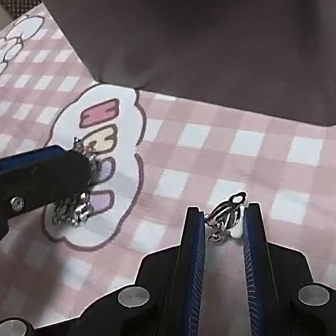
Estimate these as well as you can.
What is the distance between the camera and the spot at <87, 33> in cm? A rough figure will do.
Answer:
18
Report the depth difference of the small silver earring at pixel <228, 217> with respect to the spot at <264, 270>. Use cm. A rough figure will do.
Answer:
5
So how far is the spot at <307, 16> from the small silver earring at pixel <228, 217> in cm? A rough figure will do.
Answer:
7
Depth reading at the spot at <128, 253> in cm? A rough figure will do.
Answer:
15
